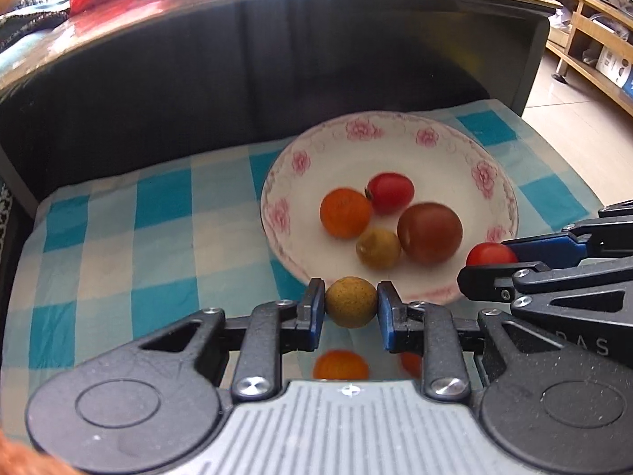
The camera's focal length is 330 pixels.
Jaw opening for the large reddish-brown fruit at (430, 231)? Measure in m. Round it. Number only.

0.04

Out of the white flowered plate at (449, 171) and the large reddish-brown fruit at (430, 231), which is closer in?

large reddish-brown fruit

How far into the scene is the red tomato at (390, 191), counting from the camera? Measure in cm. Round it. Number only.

23

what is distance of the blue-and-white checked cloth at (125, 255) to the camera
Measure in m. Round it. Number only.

0.22

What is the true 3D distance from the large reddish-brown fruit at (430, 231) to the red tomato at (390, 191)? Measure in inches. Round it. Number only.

2

